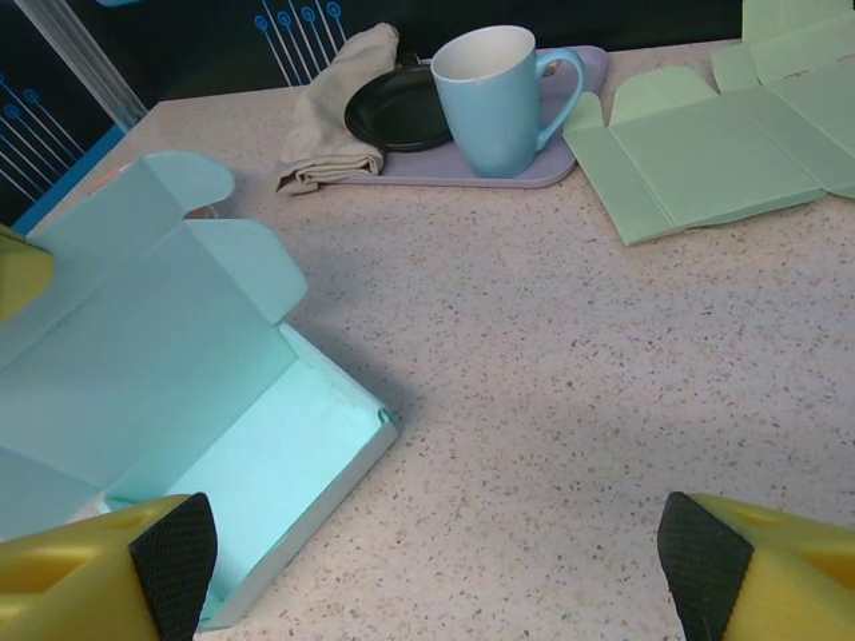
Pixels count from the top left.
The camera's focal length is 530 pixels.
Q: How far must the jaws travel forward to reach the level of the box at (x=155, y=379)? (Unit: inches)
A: Approx. 7.7 inches
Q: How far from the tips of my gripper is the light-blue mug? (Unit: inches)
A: Approx. 14.9 inches
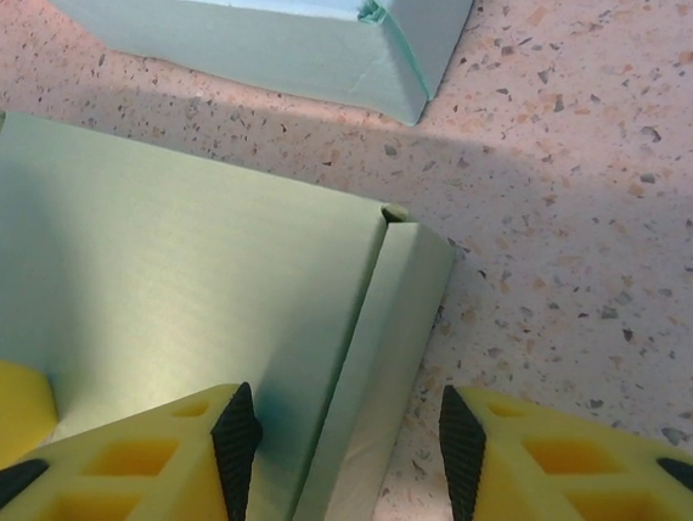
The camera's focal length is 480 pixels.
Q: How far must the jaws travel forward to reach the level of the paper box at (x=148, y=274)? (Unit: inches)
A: Approx. 1.2 inches
